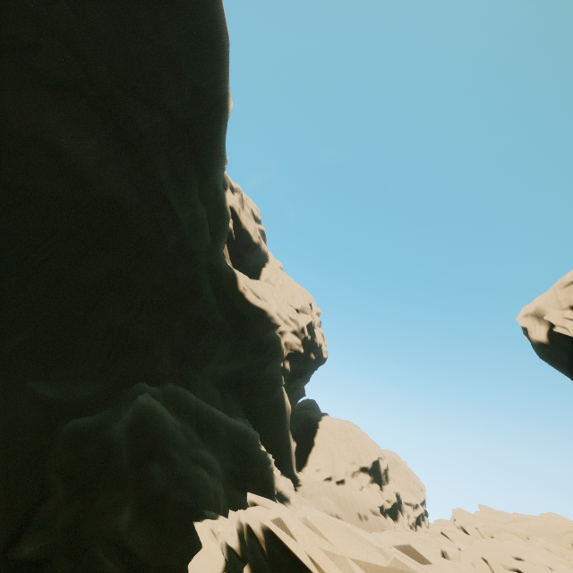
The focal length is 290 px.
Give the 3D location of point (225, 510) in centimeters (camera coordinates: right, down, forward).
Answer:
(-325, 1189, 1519)

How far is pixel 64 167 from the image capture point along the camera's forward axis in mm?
13758

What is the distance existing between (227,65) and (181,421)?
2372 centimetres

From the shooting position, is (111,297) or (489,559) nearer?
(489,559)

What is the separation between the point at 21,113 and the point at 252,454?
23.0 m

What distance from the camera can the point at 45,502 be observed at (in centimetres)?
1232

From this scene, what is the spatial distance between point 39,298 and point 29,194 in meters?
4.90

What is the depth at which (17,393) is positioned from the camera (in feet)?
40.6

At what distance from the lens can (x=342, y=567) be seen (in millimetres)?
4562

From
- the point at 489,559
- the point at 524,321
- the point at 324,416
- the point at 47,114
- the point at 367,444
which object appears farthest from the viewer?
the point at 324,416

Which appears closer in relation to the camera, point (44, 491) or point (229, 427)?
point (44, 491)

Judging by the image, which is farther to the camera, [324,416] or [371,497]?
[324,416]

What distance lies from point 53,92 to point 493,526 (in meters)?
31.1

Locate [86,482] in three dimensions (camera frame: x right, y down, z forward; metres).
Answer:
(-8.29, 8.11, 11.88)

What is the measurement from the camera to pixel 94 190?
599 inches

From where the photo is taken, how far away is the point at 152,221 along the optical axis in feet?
58.7

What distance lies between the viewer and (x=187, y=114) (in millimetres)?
18438

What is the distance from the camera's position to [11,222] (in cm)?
1209

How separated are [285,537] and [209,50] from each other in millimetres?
24106

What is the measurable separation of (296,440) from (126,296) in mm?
37257

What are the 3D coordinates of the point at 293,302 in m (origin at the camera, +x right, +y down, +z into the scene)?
(1.18, 2.75, 50.34)

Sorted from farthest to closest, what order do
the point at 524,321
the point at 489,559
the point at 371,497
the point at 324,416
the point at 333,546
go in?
the point at 324,416
the point at 371,497
the point at 524,321
the point at 489,559
the point at 333,546

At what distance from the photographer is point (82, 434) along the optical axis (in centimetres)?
1320
